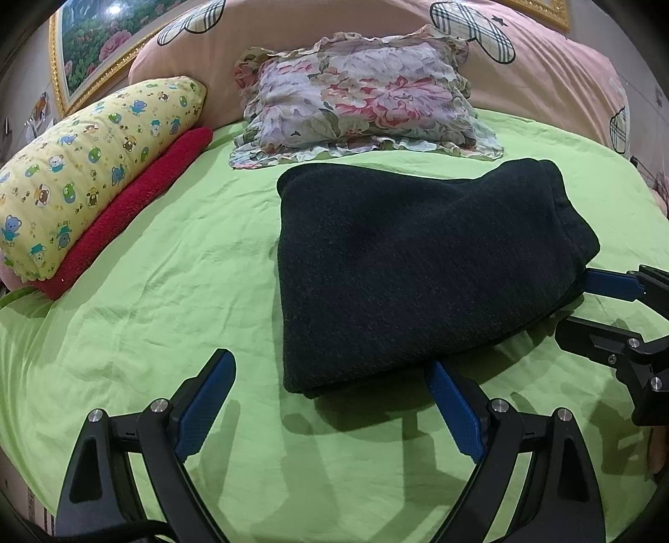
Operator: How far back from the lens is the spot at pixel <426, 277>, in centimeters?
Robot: 11.7 cm
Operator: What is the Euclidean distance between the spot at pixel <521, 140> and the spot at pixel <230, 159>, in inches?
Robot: 21.6 in
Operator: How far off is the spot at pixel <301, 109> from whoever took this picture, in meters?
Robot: 0.343 m
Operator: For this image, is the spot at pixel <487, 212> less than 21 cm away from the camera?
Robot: yes
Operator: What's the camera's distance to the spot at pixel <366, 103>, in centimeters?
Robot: 31.9 cm
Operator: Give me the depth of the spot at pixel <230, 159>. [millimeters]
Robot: 392 mm
